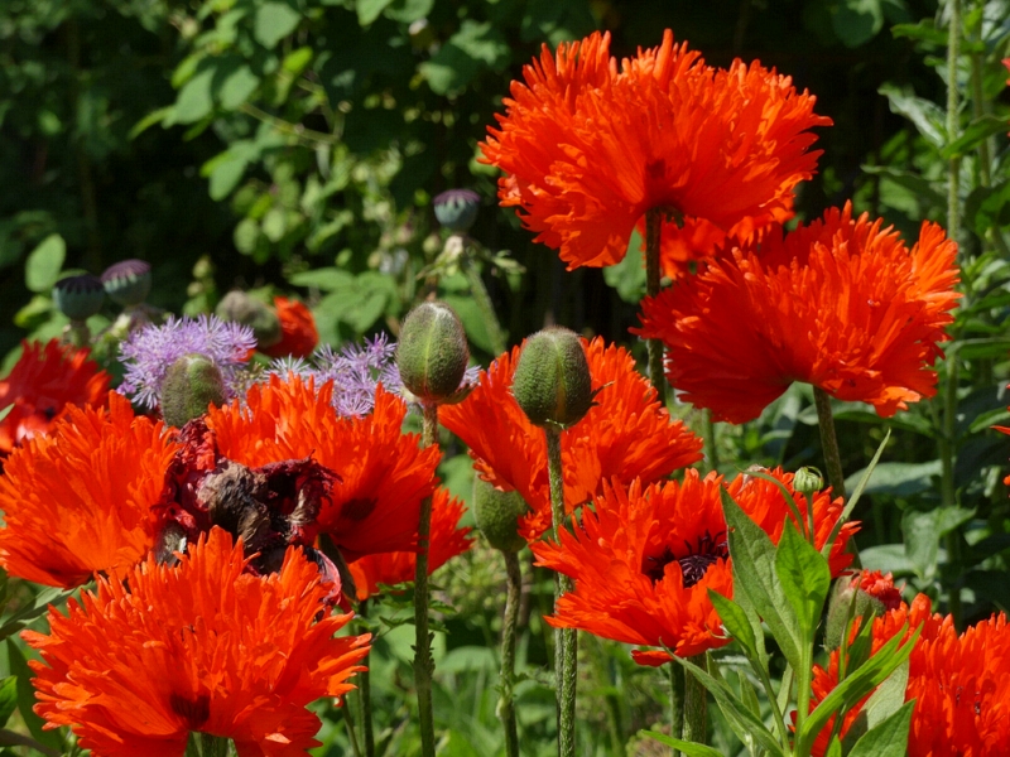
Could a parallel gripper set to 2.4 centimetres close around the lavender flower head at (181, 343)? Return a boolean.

false

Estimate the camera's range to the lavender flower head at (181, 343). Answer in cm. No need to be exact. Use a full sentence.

Along the camera's viewing axis, the lavender flower head at (181, 343) is 85 centimetres out.

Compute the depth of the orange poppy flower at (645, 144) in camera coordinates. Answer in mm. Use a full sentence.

The depth of the orange poppy flower at (645, 144) is 752 millimetres.

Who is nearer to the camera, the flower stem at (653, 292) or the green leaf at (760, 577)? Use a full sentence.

Looking at the flower stem at (653, 292) and the green leaf at (760, 577), what sits nearer the lens is the green leaf.

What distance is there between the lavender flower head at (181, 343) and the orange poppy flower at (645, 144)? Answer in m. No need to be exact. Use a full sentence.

The direct distance between the lavender flower head at (181, 343) and the orange poppy flower at (645, 144) works out to 0.22 metres.

